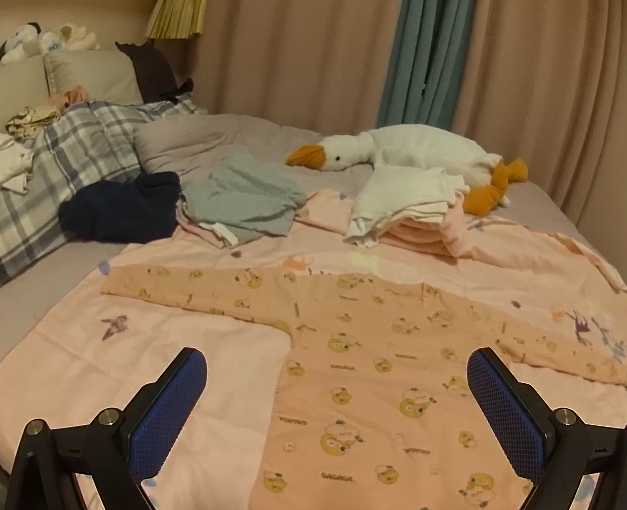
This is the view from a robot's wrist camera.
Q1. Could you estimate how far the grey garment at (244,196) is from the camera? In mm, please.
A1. Depth: 698 mm.

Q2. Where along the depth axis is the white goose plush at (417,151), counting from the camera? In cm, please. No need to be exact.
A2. Somewhere near 93 cm.

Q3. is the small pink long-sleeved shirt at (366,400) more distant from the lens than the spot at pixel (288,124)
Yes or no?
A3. no

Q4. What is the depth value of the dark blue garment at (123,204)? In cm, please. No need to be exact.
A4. 57 cm.

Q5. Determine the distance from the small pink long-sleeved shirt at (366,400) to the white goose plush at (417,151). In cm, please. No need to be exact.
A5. About 82 cm.

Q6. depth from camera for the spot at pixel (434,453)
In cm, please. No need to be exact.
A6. Its depth is about 28 cm.

